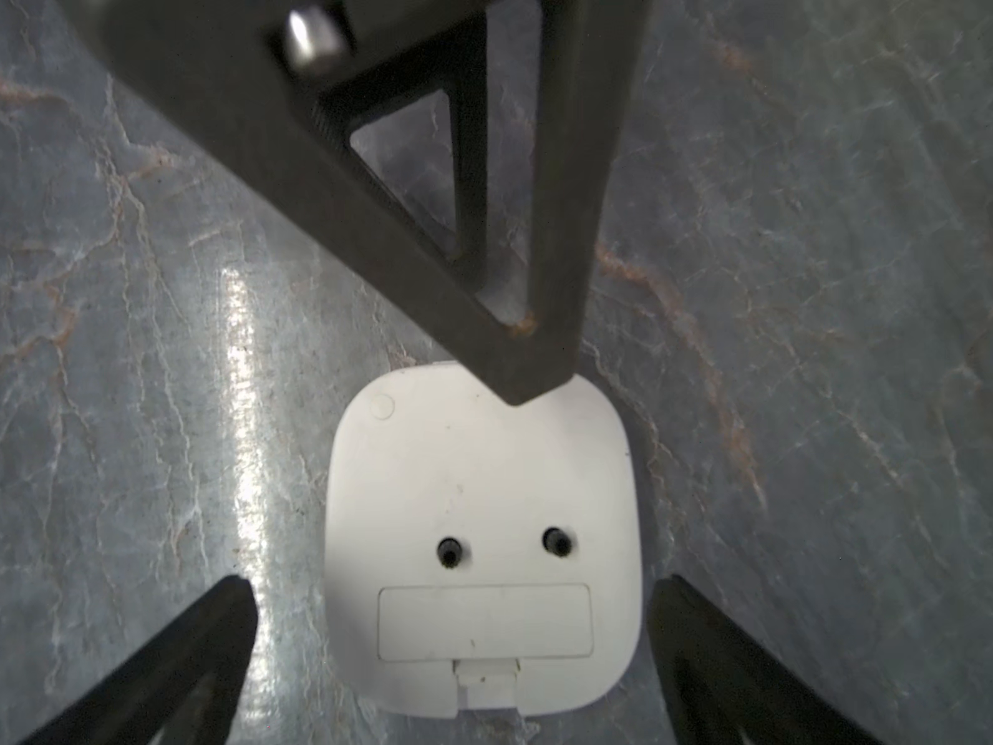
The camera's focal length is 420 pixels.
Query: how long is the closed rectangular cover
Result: 0.06m
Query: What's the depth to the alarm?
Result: 0.12m
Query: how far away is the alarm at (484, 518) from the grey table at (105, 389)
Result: 0.15m
